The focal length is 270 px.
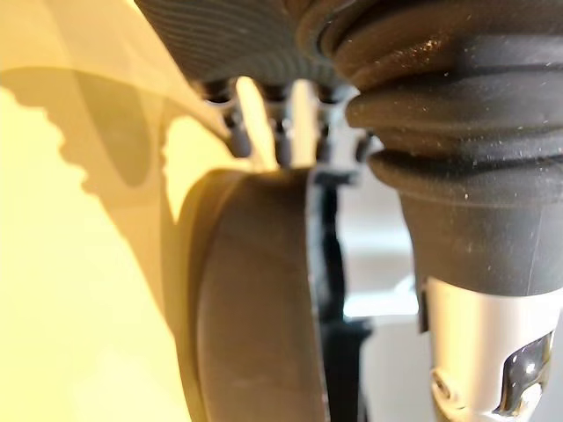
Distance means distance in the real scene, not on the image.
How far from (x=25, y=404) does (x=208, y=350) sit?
0.059 m

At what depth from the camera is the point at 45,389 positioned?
2.98 inches

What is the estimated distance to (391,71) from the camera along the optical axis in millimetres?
53

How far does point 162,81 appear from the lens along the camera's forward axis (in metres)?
0.127

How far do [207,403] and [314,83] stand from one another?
0.143 meters

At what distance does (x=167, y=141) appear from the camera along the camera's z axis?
12.5 cm

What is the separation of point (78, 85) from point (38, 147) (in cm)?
2.8

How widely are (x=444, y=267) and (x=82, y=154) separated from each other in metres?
0.117

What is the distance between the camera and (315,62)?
84 millimetres

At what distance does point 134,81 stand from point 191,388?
13.6 cm

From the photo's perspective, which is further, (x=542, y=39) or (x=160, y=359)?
(x=160, y=359)

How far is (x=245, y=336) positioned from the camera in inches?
4.29

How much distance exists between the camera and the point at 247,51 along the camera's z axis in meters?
0.084

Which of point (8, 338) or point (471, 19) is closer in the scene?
point (471, 19)

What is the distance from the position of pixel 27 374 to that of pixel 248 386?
0.071m

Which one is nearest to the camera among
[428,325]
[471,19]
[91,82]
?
[471,19]

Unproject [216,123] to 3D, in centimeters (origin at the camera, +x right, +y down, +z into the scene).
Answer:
(-4.3, -5.7, 15.7)

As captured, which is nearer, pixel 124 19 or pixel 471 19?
pixel 471 19

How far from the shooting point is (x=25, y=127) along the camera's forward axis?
80 mm

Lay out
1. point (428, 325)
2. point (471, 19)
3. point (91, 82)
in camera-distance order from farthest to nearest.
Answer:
1. point (91, 82)
2. point (428, 325)
3. point (471, 19)

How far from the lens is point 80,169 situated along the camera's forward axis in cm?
9.1

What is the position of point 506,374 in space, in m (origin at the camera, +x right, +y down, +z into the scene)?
(0.048, 0.034, 0.059)

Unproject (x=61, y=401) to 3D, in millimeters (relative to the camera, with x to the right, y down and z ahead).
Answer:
(-69, 55, 79)
